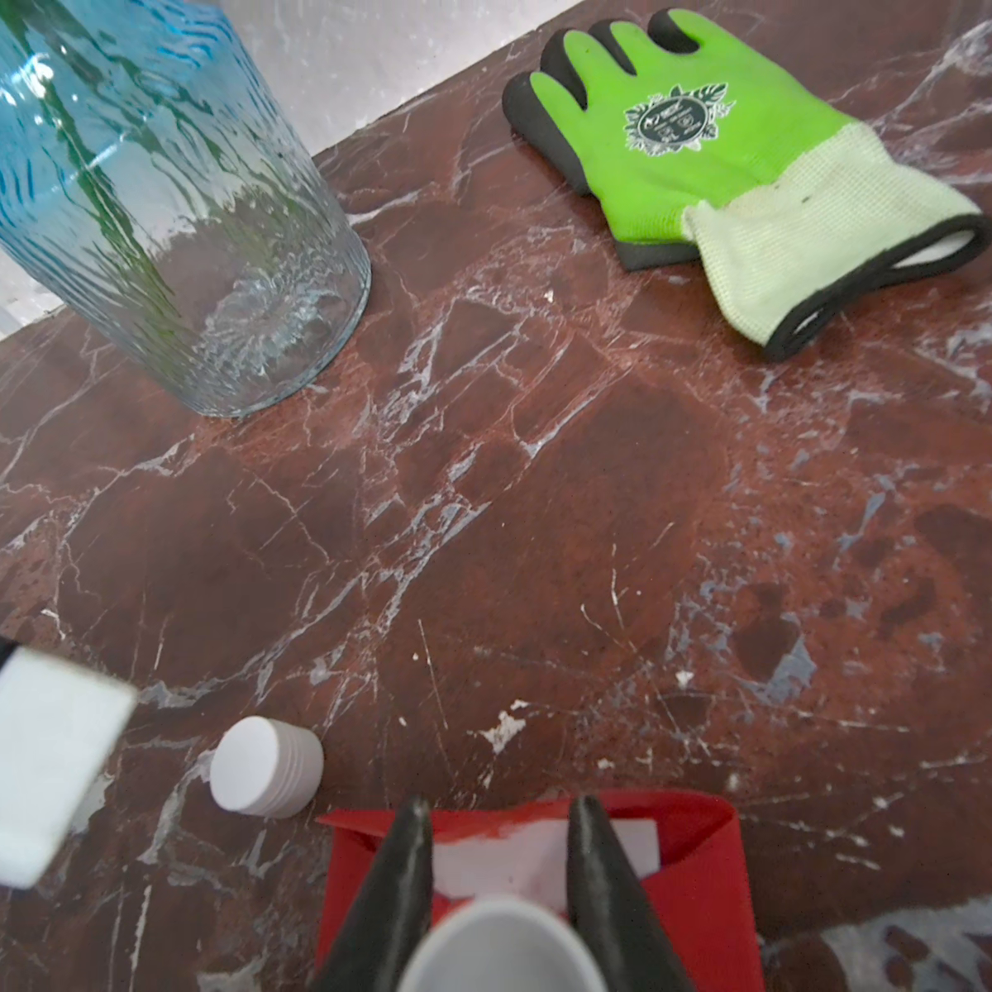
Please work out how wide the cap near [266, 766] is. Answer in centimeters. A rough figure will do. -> 3 centimeters or so.
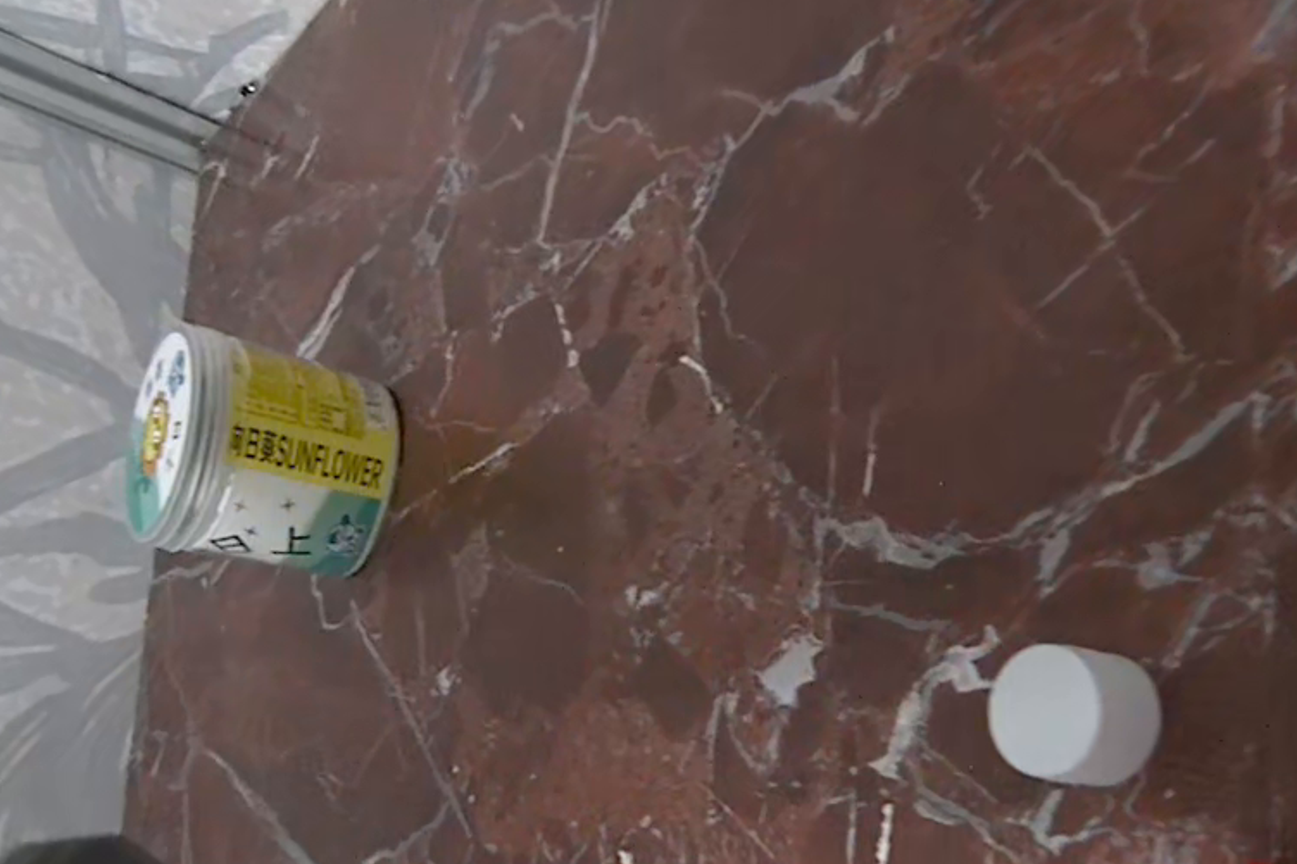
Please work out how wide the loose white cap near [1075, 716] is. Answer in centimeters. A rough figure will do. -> 3 centimeters or so.
